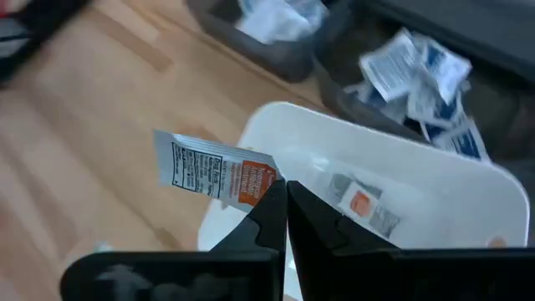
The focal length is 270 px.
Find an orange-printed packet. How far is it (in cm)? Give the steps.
Position in the image: (361, 207)
Endpoints: (344, 194), (394, 227)
Apparent size = √((394 - 344)² + (227 - 194)²) = 60 px
Real size ≈ 5.5 cm
Depth = focal length × real size / apparent size = 270 × 5.5 / 60 = 24.8 cm
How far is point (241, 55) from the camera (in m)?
0.340
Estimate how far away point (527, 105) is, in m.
0.262
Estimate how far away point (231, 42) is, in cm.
33.9
